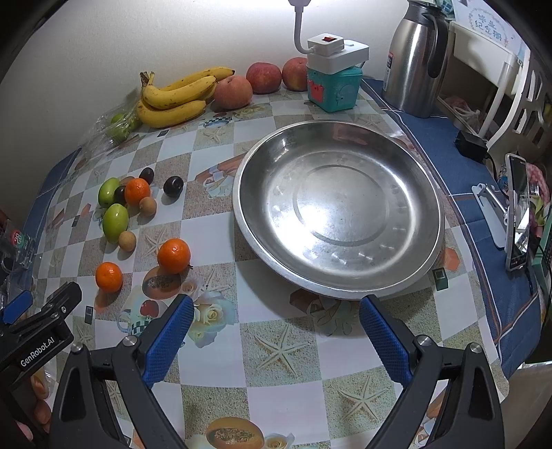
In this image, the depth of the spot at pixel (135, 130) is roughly 36.9 cm.
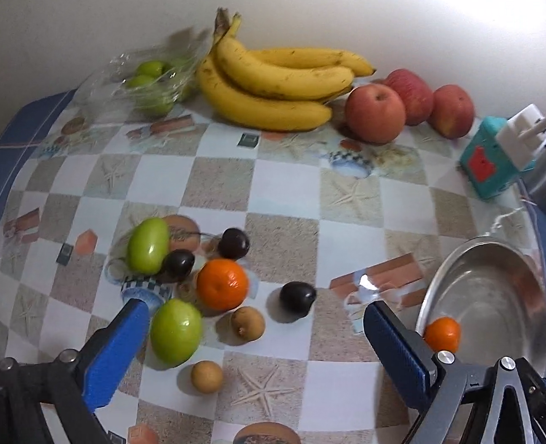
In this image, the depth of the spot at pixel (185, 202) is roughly 24.3 cm.
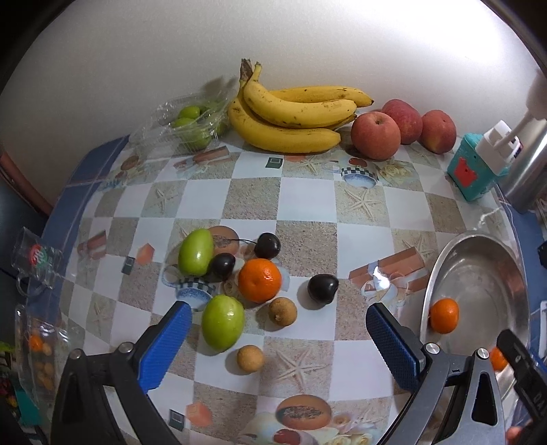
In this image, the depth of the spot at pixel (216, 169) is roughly 28.0 cm.
